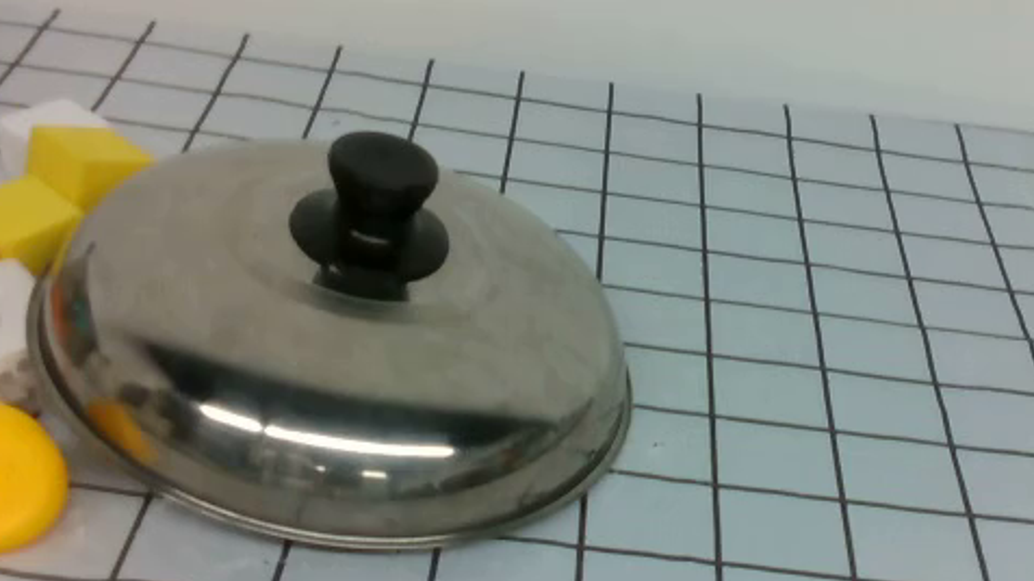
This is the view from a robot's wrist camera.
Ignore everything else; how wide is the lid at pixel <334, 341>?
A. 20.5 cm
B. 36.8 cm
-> A.
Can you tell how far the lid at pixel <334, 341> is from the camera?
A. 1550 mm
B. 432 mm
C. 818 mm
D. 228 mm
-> B.
